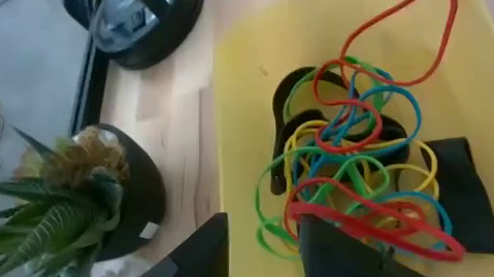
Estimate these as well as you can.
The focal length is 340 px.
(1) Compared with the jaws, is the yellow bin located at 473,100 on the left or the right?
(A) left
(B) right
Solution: (B)
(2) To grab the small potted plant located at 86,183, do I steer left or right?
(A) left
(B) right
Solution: (A)
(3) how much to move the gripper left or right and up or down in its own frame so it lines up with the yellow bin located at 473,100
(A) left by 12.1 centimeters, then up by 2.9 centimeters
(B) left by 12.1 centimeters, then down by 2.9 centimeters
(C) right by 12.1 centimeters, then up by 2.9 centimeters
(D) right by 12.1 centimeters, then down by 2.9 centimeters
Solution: (C)
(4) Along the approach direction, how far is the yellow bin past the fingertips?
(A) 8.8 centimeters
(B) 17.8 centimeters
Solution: (A)
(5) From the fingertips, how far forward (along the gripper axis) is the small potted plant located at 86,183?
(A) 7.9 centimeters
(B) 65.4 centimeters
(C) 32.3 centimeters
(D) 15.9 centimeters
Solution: (A)
